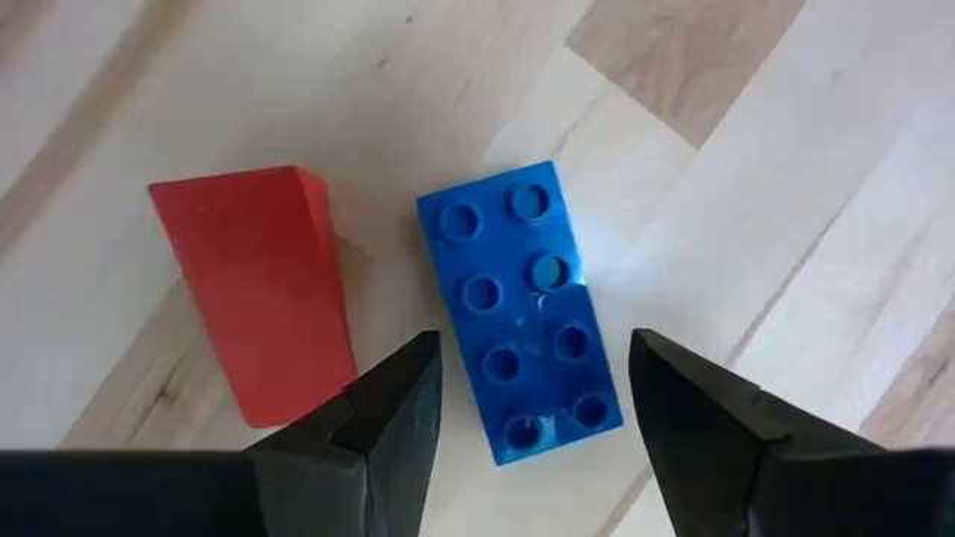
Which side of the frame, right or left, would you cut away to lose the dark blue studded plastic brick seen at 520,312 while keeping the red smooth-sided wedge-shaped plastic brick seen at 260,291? Right.
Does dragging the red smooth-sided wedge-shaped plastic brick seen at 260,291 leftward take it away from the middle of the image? Yes.
